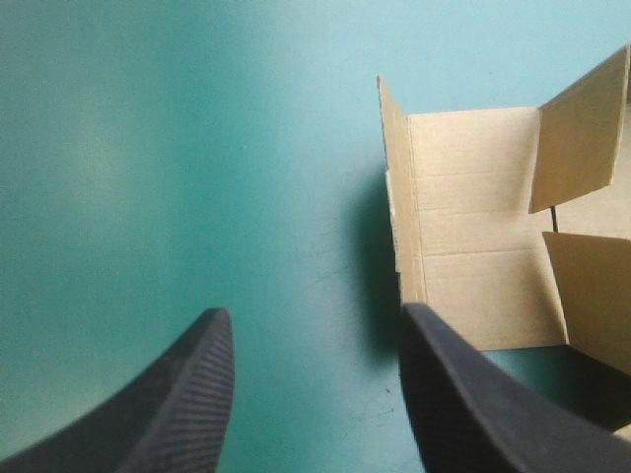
Could you estimate how far point [348, 174] is from the camera (cm)?
40.3cm
farther from camera: point [80, 295] than point [105, 429]?
yes
Determine whether point [270, 259] is positioned at a distance of less than 80cm from the camera.
yes
What's the range from the camera to point [148, 143] (cm)?
41.0cm
Estimate depth: point [175, 457]. Use cm.
7.6cm
How far off is point [303, 413] from point [270, 259] (cm)?
11.2cm
What's the distance between point [148, 143] and point [348, 174] (cm)?
17.0cm
how far between point [175, 457] and point [105, 429]
Use cm.
1.2cm
